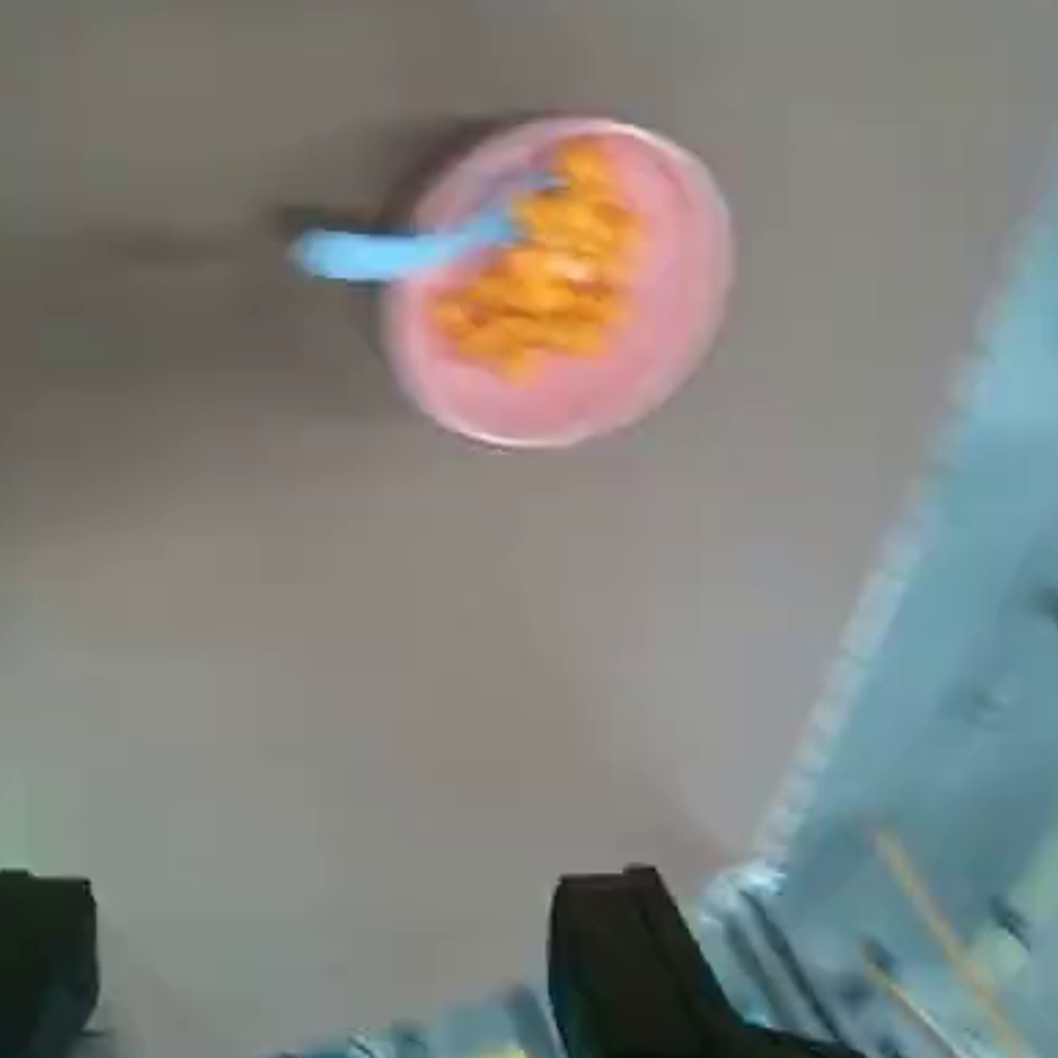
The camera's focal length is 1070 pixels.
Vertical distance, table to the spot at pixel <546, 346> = 2.5 centimetres
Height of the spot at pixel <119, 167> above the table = 0.0 centimetres
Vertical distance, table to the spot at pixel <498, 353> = 2.5 centimetres
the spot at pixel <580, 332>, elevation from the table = 2.7 centimetres
